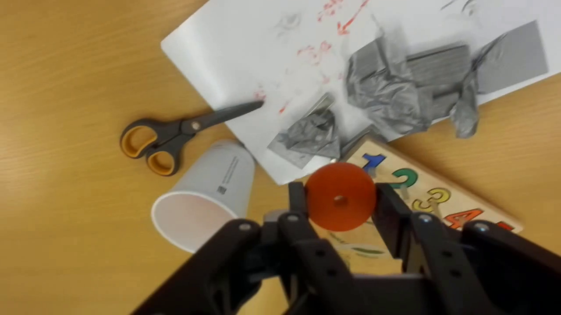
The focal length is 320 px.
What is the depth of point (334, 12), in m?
0.26
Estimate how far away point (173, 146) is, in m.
0.38
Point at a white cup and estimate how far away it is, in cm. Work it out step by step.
Pixel: (223, 179)
Opposite edges: (167, 240), (252, 157)
Size in pixels = √((252 − 167)² + (240 − 157)²) = 119 px
Actual size ≈ 12.3 cm
Distance from the camera = focal length × actual size ÷ size in pixels = 320 × 12.3 ÷ 119 = 33.1 cm
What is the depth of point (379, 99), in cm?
29.1
